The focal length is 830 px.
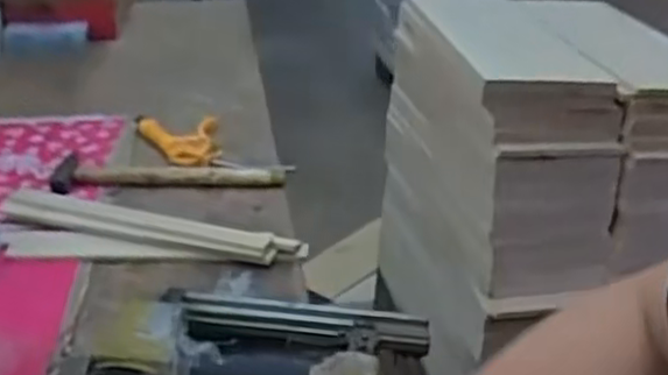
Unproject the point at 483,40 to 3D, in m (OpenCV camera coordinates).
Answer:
(0.160, -0.158, 0.895)

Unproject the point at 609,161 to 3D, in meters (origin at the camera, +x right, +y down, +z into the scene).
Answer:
(0.207, -0.020, 0.633)

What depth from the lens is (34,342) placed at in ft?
2.148

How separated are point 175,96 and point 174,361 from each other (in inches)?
26.77

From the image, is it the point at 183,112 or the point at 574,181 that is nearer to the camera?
the point at 574,181

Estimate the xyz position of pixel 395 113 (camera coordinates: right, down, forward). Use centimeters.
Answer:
(6.4, -7.7, 87.0)

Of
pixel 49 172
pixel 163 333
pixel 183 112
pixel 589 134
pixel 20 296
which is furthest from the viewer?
pixel 183 112

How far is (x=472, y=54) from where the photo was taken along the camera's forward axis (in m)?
0.921

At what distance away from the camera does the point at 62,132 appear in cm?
102.1

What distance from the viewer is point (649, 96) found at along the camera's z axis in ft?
1.991

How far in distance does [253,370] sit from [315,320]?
9.1cm

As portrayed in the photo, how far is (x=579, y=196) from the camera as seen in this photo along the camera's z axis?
0.646m

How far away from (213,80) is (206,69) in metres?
0.046

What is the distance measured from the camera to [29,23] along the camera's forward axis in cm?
130.8

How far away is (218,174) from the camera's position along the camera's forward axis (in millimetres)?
911

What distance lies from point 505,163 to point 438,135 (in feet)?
0.488

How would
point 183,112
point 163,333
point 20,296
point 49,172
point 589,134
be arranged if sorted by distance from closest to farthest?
point 163,333 → point 589,134 → point 20,296 → point 49,172 → point 183,112

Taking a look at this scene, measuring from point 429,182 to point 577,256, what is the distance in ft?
0.547

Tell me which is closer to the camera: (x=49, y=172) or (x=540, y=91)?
(x=540, y=91)

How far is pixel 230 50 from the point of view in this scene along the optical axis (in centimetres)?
128.6

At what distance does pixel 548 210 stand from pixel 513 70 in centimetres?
32.9

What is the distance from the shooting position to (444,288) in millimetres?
724
